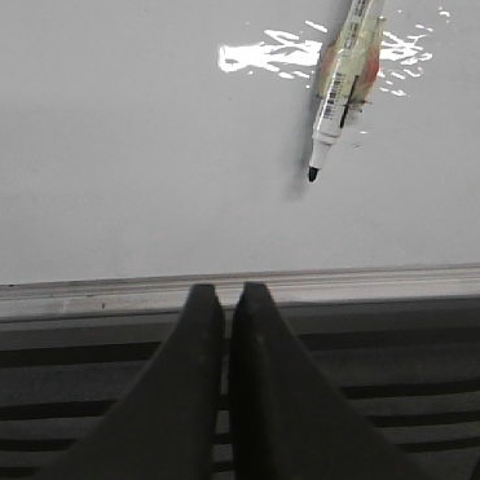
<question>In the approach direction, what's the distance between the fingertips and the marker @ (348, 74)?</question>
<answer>21cm</answer>
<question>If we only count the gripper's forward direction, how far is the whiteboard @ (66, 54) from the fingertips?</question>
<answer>23cm</answer>
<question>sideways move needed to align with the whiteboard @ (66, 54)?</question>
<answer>Left 8cm</answer>
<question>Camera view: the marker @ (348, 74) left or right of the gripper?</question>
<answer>Right</answer>
